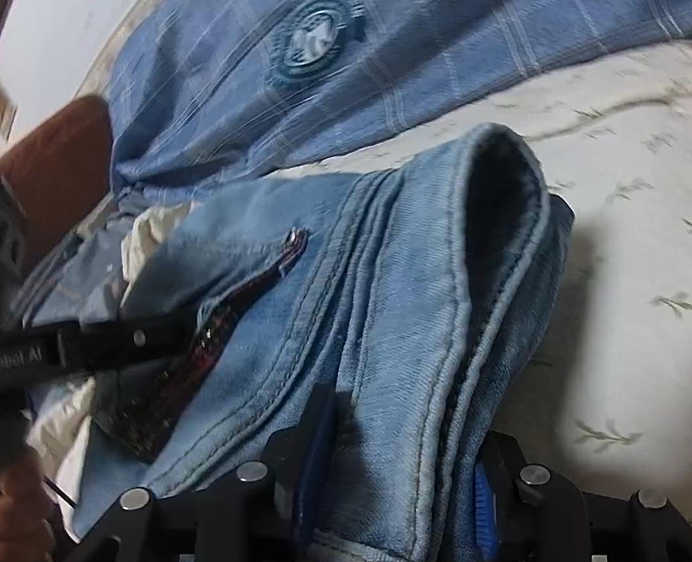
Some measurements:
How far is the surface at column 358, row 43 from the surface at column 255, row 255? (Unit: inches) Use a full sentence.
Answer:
A straight line from the surface at column 358, row 43 to the surface at column 255, row 255 would be 14 in long.
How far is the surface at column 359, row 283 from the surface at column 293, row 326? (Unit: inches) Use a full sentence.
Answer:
A straight line from the surface at column 359, row 283 to the surface at column 293, row 326 would be 1 in long.
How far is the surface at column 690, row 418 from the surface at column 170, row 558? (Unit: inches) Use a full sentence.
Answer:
A straight line from the surface at column 690, row 418 to the surface at column 170, row 558 would be 6 in long.
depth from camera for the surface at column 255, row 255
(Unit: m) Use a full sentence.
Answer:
The distance from the camera to the surface at column 255, row 255 is 0.17 m.
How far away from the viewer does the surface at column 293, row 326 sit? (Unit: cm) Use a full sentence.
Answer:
The z-distance from the camera to the surface at column 293, row 326 is 14 cm.
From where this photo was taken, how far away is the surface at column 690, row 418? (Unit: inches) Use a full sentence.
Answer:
The surface at column 690, row 418 sits 3 in from the camera.
